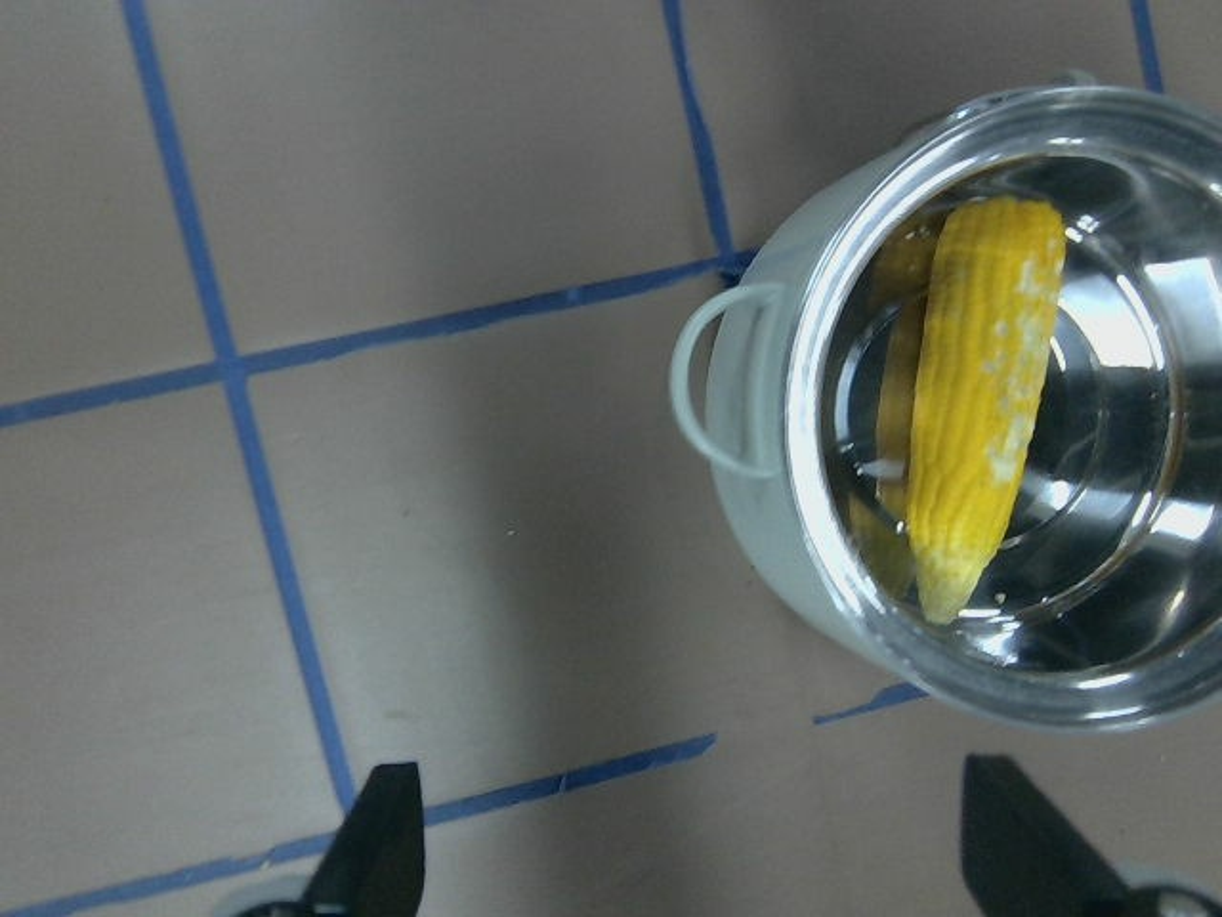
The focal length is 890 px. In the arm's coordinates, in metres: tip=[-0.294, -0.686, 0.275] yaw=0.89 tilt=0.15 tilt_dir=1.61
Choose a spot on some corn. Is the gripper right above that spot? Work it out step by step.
Corn: at (995, 281)
Where the gripper would land: (581, 570)
Error right in the image ≈ 0.163 m
Error up in the image ≈ 0.124 m
Image right, in the arm's axes = (cos(yaw), sin(yaw)) = (cos(0.89), sin(0.89)) = (0.629, 0.777)
Image up, in the arm's axes = (-sin(yaw), cos(yaw)) = (-0.777, 0.629)
Move = error right · image right + error up · image up = 0.163 · (0.629, 0.777) + 0.124 · (-0.777, 0.629) = (0.006, 0.205) m
New position = tip + move = (-0.294, -0.686) + (0.006, 0.205) = (-0.288, -0.481) m
Distance to move = √(0.006² + 0.205²) = 0.205 m
Lined up (within 0.02 m)? 0.205 ≥ 0.02, so no
